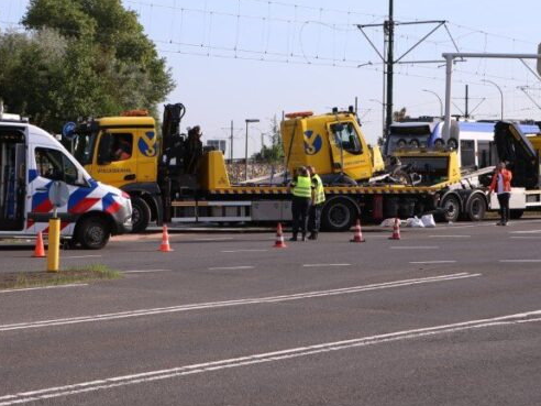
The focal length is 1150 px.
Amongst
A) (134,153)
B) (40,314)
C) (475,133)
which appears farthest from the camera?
(475,133)

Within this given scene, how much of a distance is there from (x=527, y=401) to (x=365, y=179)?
2368 centimetres

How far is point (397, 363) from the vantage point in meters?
9.72

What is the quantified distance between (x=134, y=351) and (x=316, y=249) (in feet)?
42.7

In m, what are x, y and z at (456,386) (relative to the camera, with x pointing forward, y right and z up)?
(8.76, 1.41, -1.39)

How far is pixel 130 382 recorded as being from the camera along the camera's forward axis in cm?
874

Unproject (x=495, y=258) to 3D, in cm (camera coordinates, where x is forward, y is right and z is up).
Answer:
(2085, 407, -99)

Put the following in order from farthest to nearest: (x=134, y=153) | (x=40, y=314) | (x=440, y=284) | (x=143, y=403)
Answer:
(x=134, y=153), (x=440, y=284), (x=40, y=314), (x=143, y=403)

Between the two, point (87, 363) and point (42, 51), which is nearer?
point (87, 363)

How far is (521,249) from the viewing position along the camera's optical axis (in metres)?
23.2

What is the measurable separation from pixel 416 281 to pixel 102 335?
6656 mm

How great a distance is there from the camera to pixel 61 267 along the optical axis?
1794cm

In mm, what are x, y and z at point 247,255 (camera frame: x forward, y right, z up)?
(21341, -419, -979)

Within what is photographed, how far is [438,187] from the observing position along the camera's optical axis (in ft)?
113

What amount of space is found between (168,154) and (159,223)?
6.07 ft

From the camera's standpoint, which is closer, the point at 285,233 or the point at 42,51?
the point at 285,233

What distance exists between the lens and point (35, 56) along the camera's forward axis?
67361mm

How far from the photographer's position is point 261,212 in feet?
99.5

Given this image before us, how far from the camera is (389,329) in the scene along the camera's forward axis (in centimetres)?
1176

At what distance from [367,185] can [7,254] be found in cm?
1234

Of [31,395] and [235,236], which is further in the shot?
[235,236]

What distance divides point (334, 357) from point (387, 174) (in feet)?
74.6

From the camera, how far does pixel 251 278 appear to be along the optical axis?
16.8 meters
